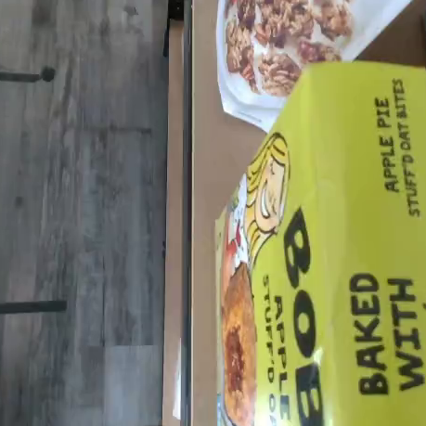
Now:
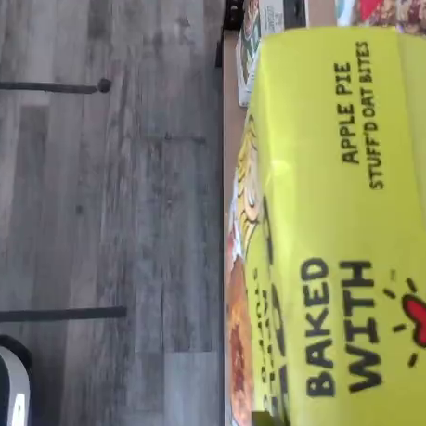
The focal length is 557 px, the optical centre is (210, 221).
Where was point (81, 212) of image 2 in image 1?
[21, 203]
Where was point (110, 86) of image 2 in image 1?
[54, 75]
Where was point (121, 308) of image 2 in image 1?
[61, 302]
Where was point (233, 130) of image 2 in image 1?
[177, 121]
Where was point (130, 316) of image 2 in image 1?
[70, 310]
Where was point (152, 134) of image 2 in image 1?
[97, 124]
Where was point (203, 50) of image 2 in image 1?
[151, 39]
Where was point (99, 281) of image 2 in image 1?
[39, 274]
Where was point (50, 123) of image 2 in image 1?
out of view
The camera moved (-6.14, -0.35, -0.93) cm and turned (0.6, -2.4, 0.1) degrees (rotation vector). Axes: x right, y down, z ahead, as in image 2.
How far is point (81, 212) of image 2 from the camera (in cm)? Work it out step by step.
Same point in image 1: (21, 203)
Lens distortion: small
Corrected for the turn = (21, 203) rotated by (-0.6, 2.4, -0.1) degrees = (47, 209)
Shift in x = 47 - 81 = -34 px
Pixels from centre = 47 - 210 = -163 px
Depth = (focal length · move right - pixels from centre · move ahead) / shift = (557 · (-6.14) - (-163) · (-0.93)) / (-34) = (-3419.98 - 151.59) / (-34) = -3571.57 / (-34) = 105.0 cm
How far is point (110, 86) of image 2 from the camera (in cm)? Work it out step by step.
Same point in image 1: (54, 75)
Lens distortion: small
Corrected for the turn = (54, 75) rotated by (-0.6, 2.4, -0.1) degrees = (79, 83)
Shift in x = 79 - 110 = -31 px
Pixels from centre = 79 - 210 = -131 px
Depth = (focal length · move right - pixels from centre · move ahead) / shift = (557 · (-6.14) - (-131) · (-0.93)) / (-31) = (-3419.98 - 121.83) / (-31) = -3541.81 / (-31) = 114.3 cm
